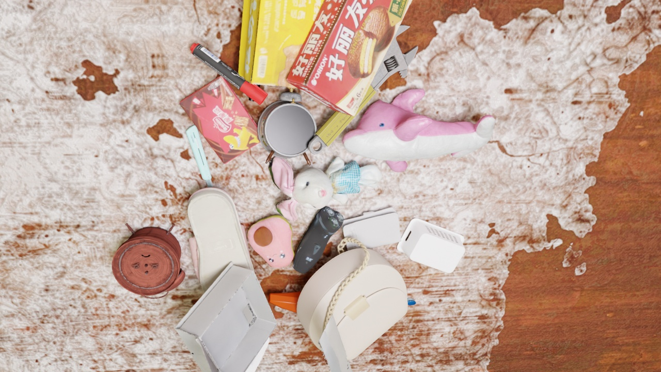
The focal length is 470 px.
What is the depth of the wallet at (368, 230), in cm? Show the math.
Edges: (343, 235), (399, 223)
True size across the view ≈ 11.5 cm
Apparent size = sqrt((399 - 343)^2 + (235 - 223)^2) = 57 px
Depth = focal length * true size / apparent size = 470 * 11.5 / 57 = 94.8 cm
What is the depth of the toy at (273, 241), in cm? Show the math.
Edges: (275, 214), (275, 268)
True size across the view ≈ 10.4 cm
Apparent size = 268 - 214 = 54 px
Depth = focal length * true size / apparent size = 470 * 10.4 / 54 = 90.5 cm
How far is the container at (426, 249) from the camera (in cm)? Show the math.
Edges: (403, 233), (462, 256)
True size across the view ≈ 13.0 cm
Apparent size = sqrt((462 - 403)^2 + (256 - 233)^2) = 63 px
Depth = focal length * true size / apparent size = 470 * 13.0 / 63 = 97.0 cm
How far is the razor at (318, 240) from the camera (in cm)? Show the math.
Edges: (335, 210), (295, 270)
True size across the view ≈ 13.9 cm
Apparent size = sqrt((335 - 295)^2 + (270 - 210)^2) = 72 px
Depth = focal length * true size / apparent size = 470 * 13.9 / 72 = 90.7 cm
